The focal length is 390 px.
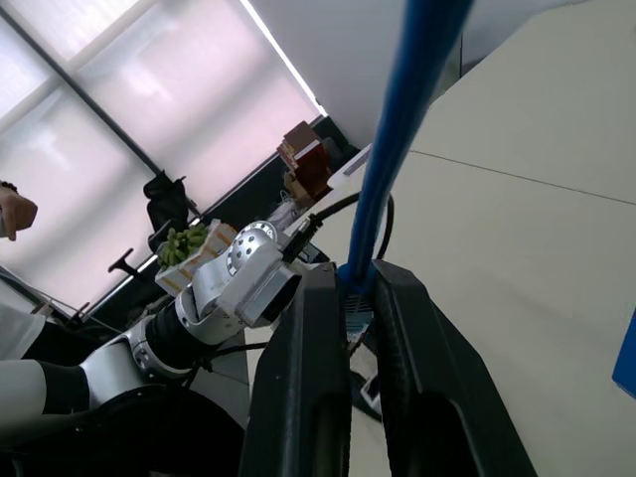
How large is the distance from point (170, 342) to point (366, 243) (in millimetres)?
296

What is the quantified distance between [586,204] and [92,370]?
46.8 centimetres

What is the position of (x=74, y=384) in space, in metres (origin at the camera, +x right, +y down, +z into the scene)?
(-0.197, 0.121, 0.325)

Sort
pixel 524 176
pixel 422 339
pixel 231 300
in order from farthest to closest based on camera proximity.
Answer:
1. pixel 524 176
2. pixel 231 300
3. pixel 422 339

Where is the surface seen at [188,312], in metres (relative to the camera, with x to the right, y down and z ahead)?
(-0.098, 0.059, 0.315)

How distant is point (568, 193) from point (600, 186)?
2.6 centimetres

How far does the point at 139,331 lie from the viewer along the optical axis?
0.35 meters

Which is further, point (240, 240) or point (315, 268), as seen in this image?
point (240, 240)

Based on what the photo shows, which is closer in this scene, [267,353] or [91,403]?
[267,353]

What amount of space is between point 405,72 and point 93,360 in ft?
1.28

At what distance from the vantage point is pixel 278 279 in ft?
0.84

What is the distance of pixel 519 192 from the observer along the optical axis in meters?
0.42

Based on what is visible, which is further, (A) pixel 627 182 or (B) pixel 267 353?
(A) pixel 627 182

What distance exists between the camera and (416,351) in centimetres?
6.4

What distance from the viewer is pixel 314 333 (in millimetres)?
67

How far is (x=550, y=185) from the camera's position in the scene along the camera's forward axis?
400 millimetres

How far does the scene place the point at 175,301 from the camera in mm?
333

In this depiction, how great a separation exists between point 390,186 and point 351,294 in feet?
0.10

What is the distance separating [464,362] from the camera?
6.4 cm

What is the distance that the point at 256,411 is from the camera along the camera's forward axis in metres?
0.06

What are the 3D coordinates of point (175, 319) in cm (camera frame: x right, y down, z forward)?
(-11.3, 6.7, 32.6)

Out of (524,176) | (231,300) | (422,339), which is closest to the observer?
(422,339)

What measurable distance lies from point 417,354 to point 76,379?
1.177 ft
